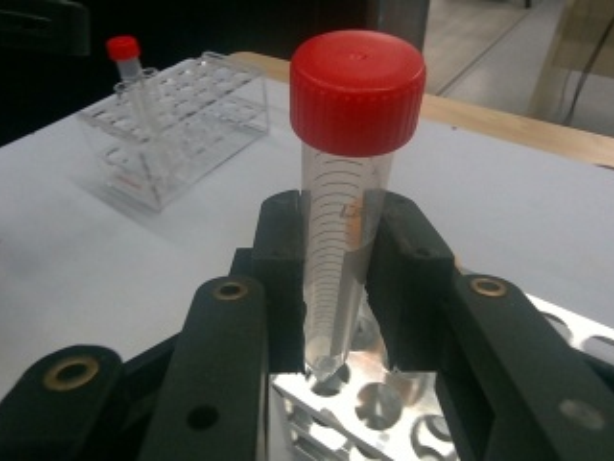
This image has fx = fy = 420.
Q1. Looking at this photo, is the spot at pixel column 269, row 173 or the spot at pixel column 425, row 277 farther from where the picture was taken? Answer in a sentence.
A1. That would be the spot at pixel column 269, row 173.

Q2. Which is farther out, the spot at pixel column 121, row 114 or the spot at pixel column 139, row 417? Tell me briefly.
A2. The spot at pixel column 121, row 114.

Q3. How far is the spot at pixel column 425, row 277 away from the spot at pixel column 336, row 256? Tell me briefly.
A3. Around 1.9 cm, point to point.

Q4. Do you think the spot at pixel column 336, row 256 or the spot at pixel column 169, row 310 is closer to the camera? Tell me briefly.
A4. The spot at pixel column 336, row 256.

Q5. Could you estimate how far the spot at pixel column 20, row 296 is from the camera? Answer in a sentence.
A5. It's about 29.9 cm away.

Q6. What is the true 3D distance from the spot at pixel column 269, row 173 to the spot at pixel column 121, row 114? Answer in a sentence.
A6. My estimate is 13.6 cm.

